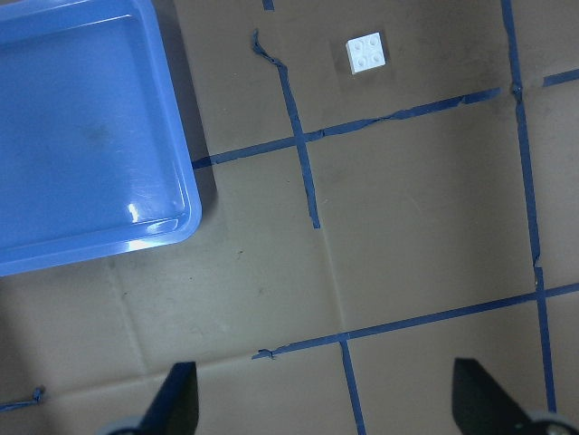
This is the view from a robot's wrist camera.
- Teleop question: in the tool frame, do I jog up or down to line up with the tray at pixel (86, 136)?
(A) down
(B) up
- B
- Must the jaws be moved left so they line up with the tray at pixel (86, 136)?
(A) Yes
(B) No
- A
